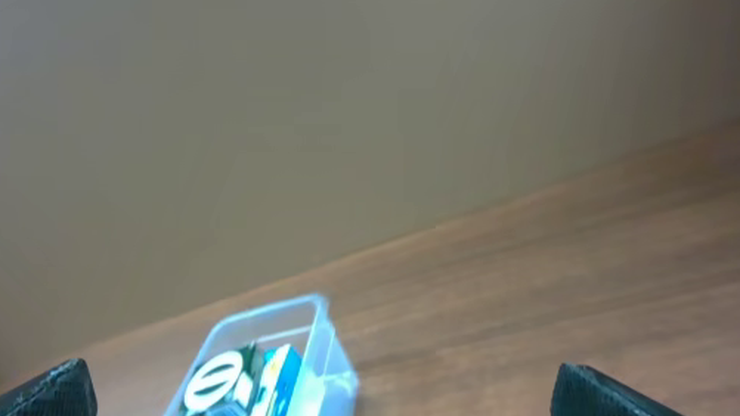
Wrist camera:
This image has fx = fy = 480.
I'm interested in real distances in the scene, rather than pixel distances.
[request] How far off is the spot at (725, 363) from the spot at (24, 86)?
[reply] roughly 29.9 inches
[request] Would you say the spot at (563, 233) or the spot at (436, 381) is farther from the camera?
[reply] the spot at (563, 233)
[request] Measure how far the spot at (209, 43) and the spot at (436, 381) are from each other.
[reply] roughly 17.1 inches
